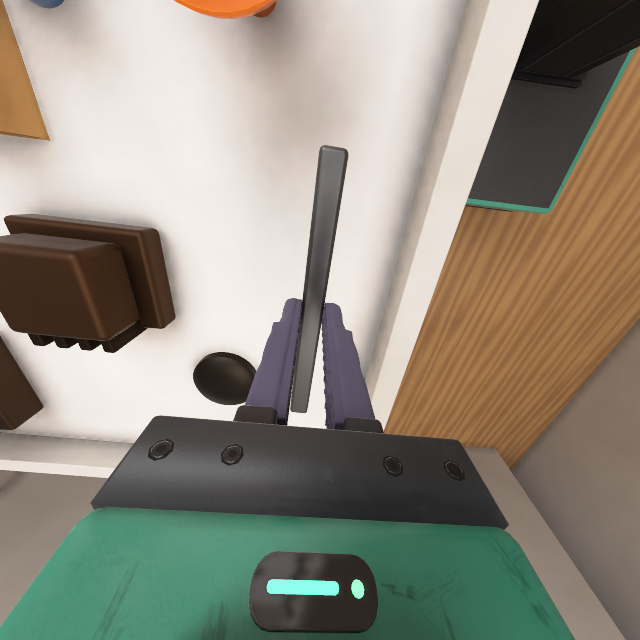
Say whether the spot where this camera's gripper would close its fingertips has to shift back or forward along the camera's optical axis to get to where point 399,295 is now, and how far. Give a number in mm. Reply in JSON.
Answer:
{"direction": "forward", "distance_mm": 70}

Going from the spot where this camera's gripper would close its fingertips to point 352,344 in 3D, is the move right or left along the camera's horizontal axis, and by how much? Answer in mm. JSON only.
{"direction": "right", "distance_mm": 22}

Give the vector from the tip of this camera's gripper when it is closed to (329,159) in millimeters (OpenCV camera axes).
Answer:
(11, -79, -44)

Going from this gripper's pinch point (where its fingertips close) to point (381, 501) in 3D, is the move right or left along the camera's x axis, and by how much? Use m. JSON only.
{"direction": "right", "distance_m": 0.018}

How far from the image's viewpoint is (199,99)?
19.8 centimetres

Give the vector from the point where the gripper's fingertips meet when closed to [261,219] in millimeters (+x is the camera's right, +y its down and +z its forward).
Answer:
(-55, -98, 73)

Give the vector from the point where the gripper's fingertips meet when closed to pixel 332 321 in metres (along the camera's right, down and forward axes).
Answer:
(0.013, 0.007, -0.029)

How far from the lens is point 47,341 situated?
23.5 cm

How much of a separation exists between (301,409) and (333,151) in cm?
19.1

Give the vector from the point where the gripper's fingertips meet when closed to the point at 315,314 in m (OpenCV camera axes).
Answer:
(0.002, 0.002, -0.002)

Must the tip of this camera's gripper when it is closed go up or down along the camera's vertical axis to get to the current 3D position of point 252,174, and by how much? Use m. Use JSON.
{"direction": "up", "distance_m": 0.133}

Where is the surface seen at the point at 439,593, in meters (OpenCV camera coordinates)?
(0.019, 0.043, 0.037)

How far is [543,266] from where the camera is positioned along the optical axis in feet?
3.262

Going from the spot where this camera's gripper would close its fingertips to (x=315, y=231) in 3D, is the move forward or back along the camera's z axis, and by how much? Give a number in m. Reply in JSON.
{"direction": "back", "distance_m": 0.028}

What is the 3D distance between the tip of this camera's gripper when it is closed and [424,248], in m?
0.122

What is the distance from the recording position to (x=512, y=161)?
2.050 feet

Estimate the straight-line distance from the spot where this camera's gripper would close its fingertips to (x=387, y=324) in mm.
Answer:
128

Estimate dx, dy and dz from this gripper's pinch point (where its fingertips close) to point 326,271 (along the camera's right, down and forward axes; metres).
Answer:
(0.010, -0.025, -0.017)
